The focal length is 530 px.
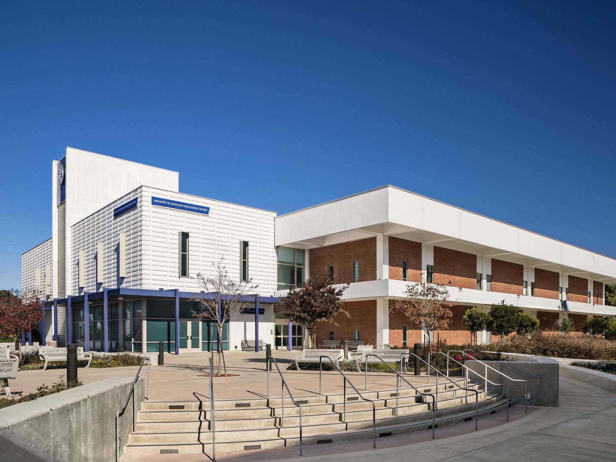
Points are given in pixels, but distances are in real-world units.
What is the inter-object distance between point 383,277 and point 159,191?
596 inches

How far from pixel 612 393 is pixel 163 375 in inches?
553

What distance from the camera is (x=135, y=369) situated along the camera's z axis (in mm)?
20206

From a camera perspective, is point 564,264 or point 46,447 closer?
point 46,447

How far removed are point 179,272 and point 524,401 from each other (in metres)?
24.4

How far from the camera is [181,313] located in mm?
34785

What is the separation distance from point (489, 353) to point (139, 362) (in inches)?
582

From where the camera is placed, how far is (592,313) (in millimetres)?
54219

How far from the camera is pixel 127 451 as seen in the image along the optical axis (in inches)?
371

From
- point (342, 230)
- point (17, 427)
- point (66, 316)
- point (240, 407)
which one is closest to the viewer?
point (17, 427)

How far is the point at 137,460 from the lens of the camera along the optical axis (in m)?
9.00

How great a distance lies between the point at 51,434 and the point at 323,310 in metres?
17.9

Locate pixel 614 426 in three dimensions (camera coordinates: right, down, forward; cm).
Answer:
(638, 408, 1089)

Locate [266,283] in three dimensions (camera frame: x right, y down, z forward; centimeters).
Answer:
(-297, 376, 3834)

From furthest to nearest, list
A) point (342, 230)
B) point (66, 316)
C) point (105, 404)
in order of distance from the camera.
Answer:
point (66, 316)
point (342, 230)
point (105, 404)

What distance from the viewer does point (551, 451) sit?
29.5 feet

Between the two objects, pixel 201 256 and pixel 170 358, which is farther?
pixel 201 256

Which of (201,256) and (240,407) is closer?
(240,407)

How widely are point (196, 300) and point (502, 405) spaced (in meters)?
23.9

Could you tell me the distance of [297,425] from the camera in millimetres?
10567

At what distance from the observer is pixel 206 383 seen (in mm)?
14794

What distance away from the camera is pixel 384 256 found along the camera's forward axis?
1345 inches

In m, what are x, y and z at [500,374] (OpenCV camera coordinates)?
(5.45, 4.07, 14.88)
